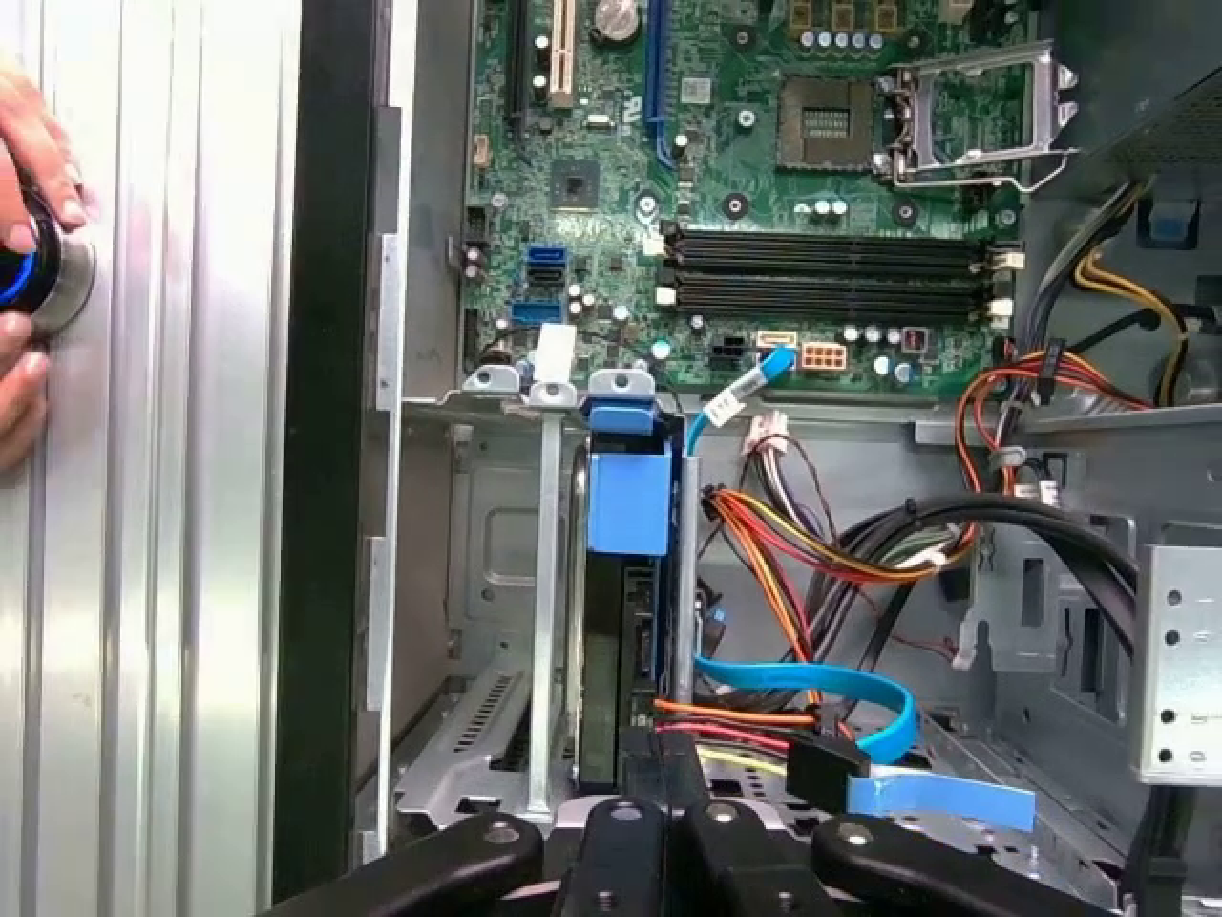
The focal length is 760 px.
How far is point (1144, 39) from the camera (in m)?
0.267
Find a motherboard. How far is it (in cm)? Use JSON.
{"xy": [684, 195], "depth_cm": 34.0}
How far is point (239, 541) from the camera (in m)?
0.370
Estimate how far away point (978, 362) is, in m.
0.337
